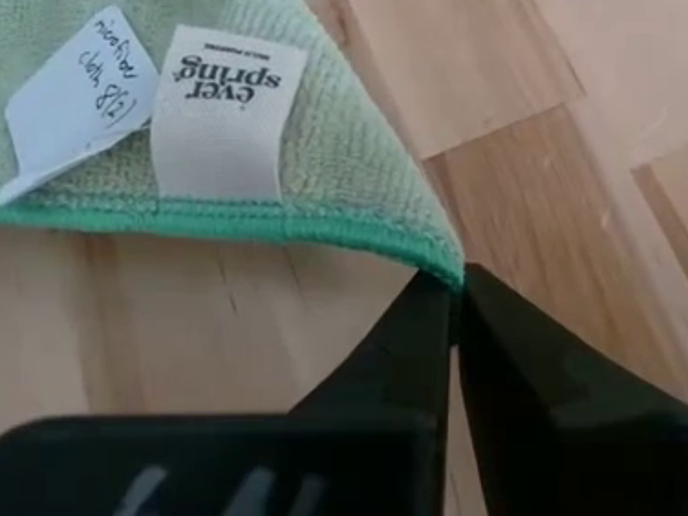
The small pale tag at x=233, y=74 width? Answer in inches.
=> 1.1 in
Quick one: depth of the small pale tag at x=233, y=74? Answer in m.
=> 0.129 m
